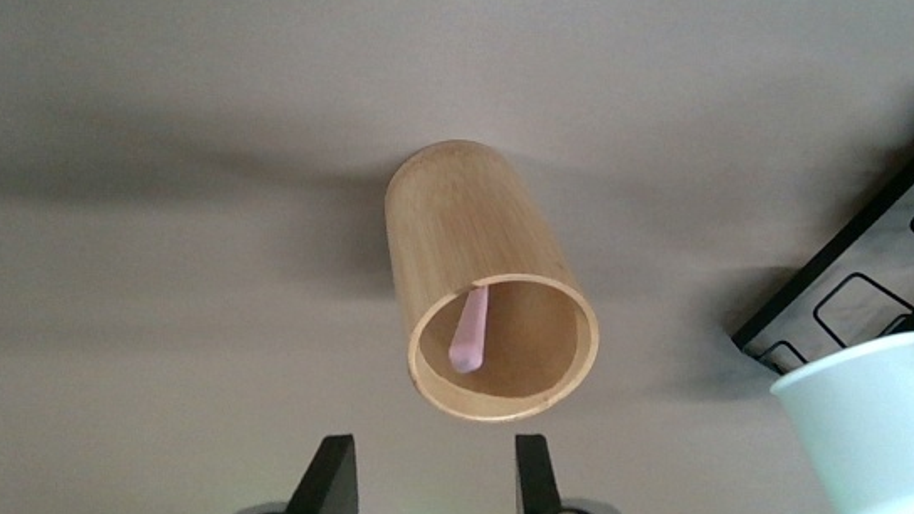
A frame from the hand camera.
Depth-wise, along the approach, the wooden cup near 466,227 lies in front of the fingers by 11.5 centimeters.
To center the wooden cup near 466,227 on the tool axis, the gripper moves 0.6 centimeters right and 4.7 centimeters up.
